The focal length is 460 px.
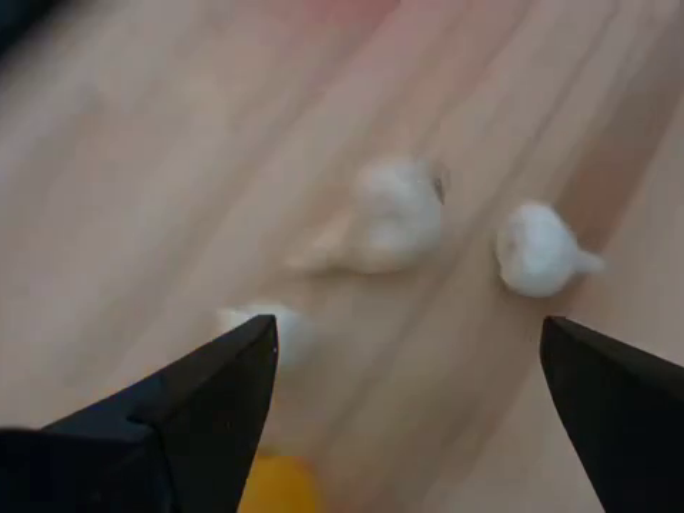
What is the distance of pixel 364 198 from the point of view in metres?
0.163

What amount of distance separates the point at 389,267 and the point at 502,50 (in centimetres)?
12.9

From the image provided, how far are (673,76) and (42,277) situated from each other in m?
0.302

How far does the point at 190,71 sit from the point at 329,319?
13.9 cm

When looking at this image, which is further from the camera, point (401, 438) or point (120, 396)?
point (401, 438)

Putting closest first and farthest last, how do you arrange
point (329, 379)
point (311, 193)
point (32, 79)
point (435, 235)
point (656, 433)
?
point (656, 433) < point (435, 235) < point (329, 379) < point (311, 193) < point (32, 79)

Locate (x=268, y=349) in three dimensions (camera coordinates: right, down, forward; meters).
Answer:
(-0.015, 0.019, 0.097)

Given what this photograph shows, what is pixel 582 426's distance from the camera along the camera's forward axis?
0.088 metres

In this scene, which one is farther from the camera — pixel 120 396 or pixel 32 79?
pixel 32 79

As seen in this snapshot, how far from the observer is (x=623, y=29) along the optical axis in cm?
21.7

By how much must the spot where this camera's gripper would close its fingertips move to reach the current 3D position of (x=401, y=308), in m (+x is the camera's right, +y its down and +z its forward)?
(0.007, 0.001, 0.082)

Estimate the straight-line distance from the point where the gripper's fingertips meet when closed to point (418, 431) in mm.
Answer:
84

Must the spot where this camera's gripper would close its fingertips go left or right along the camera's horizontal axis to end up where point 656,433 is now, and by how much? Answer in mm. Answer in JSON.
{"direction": "right", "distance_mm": 31}

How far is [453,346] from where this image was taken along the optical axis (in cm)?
18.4

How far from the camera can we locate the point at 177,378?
7.5 cm

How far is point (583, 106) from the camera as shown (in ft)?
0.683

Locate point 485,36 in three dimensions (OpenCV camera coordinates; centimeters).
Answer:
(7.0, -10.8, 22.2)

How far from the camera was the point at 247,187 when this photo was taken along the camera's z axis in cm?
21.0

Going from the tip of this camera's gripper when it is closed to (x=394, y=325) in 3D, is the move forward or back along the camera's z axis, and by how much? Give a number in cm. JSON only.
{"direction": "forward", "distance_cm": 8.0}

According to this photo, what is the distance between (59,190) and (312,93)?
123 mm

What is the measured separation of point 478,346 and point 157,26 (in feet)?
0.715

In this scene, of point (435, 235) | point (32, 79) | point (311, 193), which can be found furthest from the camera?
point (32, 79)

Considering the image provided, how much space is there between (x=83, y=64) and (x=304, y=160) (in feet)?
0.401

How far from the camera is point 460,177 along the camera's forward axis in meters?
0.203

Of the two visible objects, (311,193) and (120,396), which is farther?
(311,193)

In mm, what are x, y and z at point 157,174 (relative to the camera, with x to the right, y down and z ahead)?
(-83, -37, 215)

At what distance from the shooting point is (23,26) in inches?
8.98
